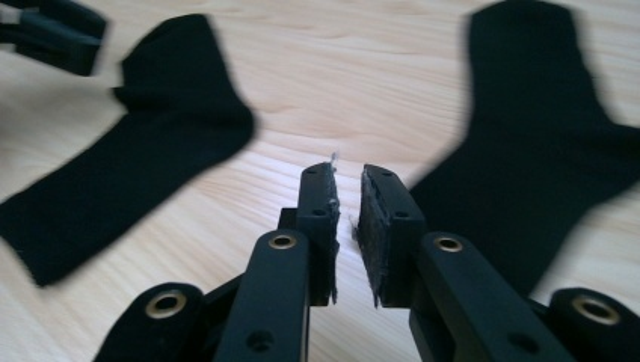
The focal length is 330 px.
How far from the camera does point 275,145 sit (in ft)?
0.661

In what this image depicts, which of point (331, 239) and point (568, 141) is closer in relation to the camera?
point (331, 239)

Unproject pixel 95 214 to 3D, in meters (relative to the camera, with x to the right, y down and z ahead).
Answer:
(-0.123, 0.019, 0.179)

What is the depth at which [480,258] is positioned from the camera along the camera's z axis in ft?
0.215

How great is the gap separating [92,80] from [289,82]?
0.164m

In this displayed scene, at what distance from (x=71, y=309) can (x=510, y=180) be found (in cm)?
21.8

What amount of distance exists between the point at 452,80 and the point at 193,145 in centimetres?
17.8

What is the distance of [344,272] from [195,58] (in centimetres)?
21.9

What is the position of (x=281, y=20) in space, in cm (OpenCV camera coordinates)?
(-3.5, -14.8, 30.1)

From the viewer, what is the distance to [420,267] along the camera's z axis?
0.233 feet

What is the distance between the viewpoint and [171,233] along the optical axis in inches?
6.65

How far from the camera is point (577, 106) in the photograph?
20.1cm

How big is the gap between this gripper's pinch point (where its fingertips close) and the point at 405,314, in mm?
60

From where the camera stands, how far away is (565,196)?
0.521 ft

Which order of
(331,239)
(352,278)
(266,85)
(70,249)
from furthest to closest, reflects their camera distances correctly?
(266,85), (70,249), (352,278), (331,239)

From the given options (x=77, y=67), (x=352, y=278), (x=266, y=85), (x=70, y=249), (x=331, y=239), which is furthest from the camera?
(x=266, y=85)

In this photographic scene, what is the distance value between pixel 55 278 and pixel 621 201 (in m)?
0.277

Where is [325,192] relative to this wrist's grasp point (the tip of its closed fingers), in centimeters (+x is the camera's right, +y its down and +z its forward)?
(-0.7, -0.3, -2.6)

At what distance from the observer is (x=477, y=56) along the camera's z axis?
241 mm

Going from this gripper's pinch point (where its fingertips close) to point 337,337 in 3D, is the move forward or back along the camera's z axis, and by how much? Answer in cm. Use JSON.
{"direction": "forward", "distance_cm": 1.9}

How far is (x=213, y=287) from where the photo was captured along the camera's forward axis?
5.80 inches

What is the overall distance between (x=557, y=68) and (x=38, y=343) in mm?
331

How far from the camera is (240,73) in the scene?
253 mm

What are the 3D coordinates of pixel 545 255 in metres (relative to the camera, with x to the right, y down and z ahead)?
(0.100, 0.033, 0.143)

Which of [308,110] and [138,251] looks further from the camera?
[308,110]

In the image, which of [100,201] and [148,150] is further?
[148,150]

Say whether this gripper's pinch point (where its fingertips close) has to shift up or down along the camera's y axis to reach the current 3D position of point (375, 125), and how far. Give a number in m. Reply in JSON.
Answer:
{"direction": "up", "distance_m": 0.041}
